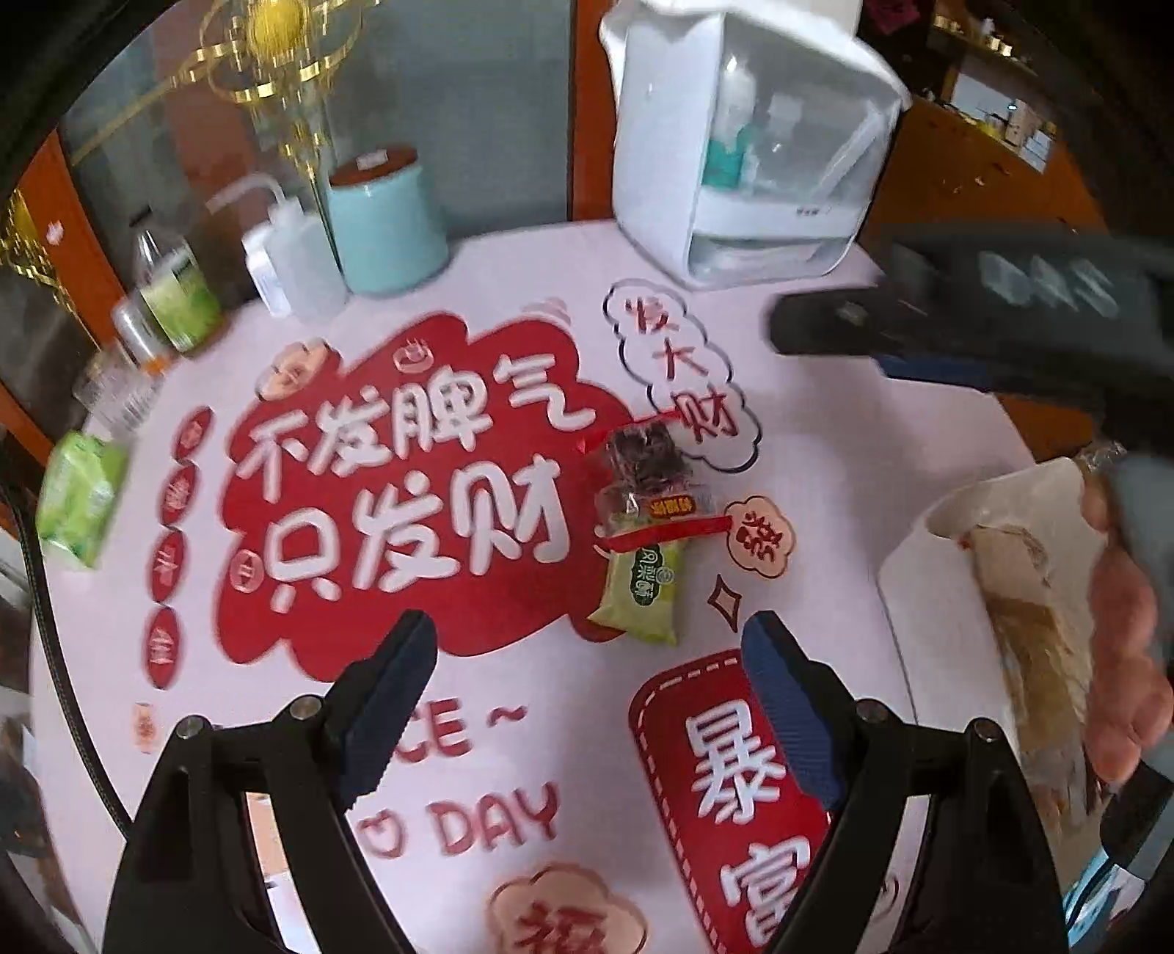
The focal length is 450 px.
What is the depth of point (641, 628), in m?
0.231
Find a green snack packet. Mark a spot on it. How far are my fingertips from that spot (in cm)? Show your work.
Where the fingertips would meet: pixel (582, 615), depth ≈ 13.1 cm
Green snack packet: pixel (642, 577), depth ≈ 23.9 cm
Ahead = object depth − fingertip depth = 23.9 − 13.1 = 10.8 cm
Right of the fingertips ≈ 3.2 cm
Down from the fingertips ≈ 0.8 cm
Distance = √(ahead² + right² + down²) = √(10.8² + 3.2² + 0.8²) = 11.3 cm
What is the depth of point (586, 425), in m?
0.309
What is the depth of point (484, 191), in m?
0.432
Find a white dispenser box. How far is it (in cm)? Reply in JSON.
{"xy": [752, 203], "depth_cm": 29.4}
